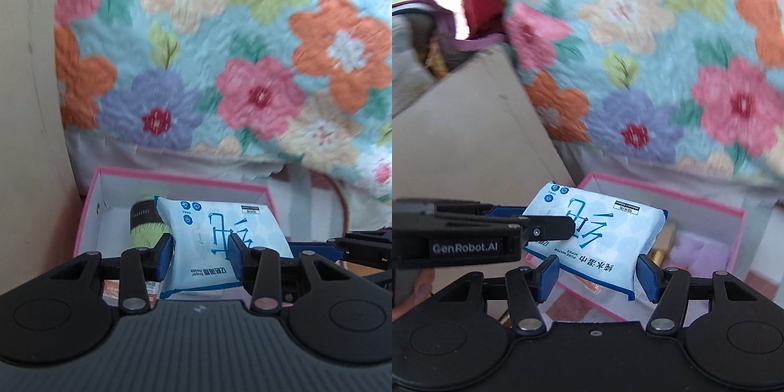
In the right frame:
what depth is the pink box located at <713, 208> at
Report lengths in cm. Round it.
Somewhere near 30 cm.
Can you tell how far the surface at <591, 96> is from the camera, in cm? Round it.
Roughly 34 cm from the viewpoint.
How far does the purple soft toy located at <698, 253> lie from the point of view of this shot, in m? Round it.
0.32 m from the camera.
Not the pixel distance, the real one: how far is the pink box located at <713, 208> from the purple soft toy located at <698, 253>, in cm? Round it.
8 cm or so.
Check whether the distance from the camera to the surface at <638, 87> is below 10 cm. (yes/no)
No
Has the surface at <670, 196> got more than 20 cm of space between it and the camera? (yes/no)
Yes
